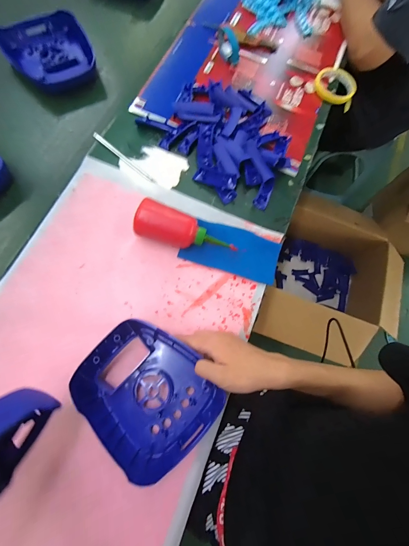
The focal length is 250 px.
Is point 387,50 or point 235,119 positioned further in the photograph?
point 387,50

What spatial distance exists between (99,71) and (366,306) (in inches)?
45.71

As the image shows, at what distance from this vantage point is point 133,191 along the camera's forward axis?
465 millimetres

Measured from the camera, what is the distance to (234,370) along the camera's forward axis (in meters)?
0.303

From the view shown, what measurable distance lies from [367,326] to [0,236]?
1087mm

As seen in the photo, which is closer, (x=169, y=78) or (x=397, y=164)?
(x=169, y=78)

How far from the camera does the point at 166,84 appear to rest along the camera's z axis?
0.549 meters

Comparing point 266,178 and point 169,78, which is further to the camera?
point 169,78

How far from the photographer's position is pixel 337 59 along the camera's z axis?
24.73 inches

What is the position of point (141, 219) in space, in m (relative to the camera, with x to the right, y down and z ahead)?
(-0.099, -0.083, 0.391)

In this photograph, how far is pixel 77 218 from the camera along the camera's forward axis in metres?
0.440

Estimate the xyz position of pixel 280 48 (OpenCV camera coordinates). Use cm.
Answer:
(18.9, -55.9, 62.2)

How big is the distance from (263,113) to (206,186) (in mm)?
223

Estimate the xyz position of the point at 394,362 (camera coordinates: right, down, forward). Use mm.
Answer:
(224, 106, 295)

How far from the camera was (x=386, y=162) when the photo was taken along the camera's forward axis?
135.7 cm

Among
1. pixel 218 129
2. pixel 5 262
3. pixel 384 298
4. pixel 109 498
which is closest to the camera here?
pixel 109 498

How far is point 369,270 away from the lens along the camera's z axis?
1.073 meters

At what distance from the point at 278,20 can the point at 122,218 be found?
26.25 inches

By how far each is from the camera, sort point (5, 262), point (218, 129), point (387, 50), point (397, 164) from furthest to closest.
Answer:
1. point (397, 164)
2. point (387, 50)
3. point (218, 129)
4. point (5, 262)

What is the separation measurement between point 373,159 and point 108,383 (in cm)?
157.2

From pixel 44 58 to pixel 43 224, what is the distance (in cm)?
40.1

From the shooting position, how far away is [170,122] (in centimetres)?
50.5

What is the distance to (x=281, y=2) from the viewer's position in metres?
0.659
